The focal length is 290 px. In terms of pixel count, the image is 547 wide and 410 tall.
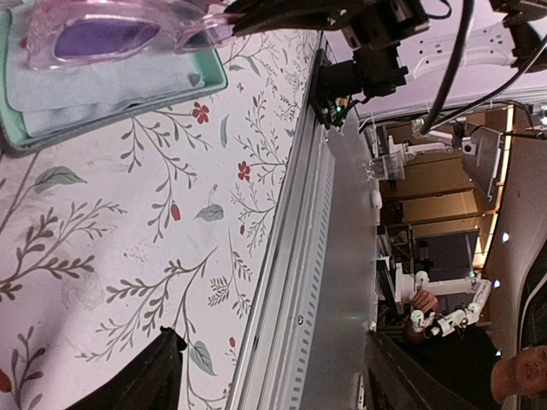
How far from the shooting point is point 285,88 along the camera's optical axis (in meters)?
0.35

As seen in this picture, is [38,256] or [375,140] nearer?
[38,256]

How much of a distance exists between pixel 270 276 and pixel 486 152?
2.550 ft

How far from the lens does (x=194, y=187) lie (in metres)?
0.19

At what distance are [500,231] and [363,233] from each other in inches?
194.47

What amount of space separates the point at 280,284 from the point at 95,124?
0.21 meters

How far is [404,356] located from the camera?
0.07 metres

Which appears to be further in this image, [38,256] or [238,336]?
[238,336]

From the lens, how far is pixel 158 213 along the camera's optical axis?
15.8 centimetres

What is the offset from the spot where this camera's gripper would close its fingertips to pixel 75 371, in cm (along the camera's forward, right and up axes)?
(0.2, -8.9, -2.5)

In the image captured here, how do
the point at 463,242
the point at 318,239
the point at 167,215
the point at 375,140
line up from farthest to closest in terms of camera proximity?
the point at 463,242
the point at 375,140
the point at 318,239
the point at 167,215

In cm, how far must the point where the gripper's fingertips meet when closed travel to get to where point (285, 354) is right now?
18.4

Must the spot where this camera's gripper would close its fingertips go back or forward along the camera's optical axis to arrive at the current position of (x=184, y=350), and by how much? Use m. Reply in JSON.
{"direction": "forward", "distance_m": 0.062}

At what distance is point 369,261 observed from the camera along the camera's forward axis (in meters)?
0.64

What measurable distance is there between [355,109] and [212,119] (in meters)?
0.64

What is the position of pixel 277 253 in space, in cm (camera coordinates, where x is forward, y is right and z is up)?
(27.2, 0.6, -5.0)

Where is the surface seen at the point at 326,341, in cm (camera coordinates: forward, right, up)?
(34.9, 7.2, -18.5)

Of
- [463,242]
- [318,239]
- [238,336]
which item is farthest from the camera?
[463,242]

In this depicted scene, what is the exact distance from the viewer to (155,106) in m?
0.16

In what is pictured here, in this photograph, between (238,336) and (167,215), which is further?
(238,336)

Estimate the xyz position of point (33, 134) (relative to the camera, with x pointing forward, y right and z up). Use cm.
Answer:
(9.7, -10.4, 2.9)

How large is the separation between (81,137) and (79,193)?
28 millimetres

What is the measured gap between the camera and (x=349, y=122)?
25.56 inches

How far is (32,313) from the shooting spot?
0.282 ft

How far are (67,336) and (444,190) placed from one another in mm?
5543

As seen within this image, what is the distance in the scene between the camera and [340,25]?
163 mm

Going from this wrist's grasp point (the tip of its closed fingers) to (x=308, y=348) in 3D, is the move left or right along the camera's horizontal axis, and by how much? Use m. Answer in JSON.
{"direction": "right", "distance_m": 0.042}
